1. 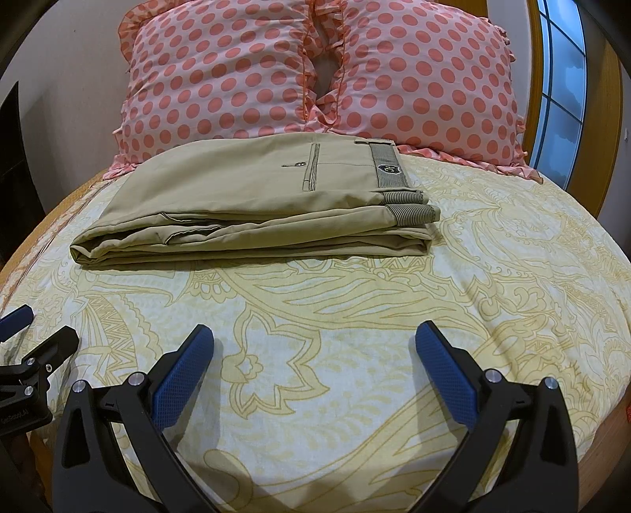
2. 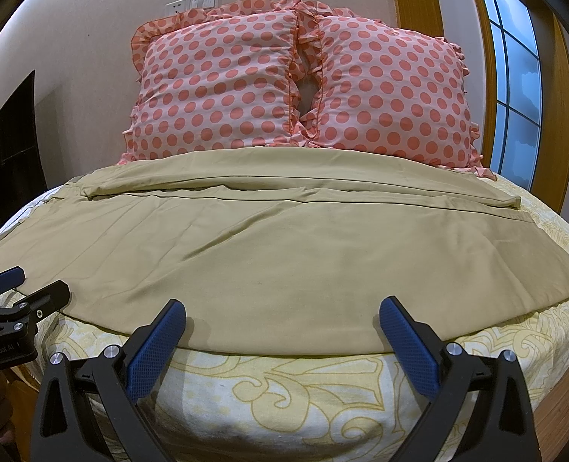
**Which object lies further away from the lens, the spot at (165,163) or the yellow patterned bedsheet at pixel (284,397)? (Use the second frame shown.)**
spot at (165,163)

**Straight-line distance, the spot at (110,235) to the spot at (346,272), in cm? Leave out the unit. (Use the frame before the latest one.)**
19.2

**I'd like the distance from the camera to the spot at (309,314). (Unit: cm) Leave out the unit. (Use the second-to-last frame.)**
11.8

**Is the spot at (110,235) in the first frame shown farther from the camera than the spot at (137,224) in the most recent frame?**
No.

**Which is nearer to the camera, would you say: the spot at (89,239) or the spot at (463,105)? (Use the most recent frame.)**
spot at (89,239)

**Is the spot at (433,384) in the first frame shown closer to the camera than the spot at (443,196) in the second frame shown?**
Yes.

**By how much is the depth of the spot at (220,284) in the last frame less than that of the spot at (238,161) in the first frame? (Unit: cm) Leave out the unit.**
11.7

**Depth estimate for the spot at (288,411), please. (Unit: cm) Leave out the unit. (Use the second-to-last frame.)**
8.0

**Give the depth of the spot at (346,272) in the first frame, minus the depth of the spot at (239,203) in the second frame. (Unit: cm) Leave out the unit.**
-9.2

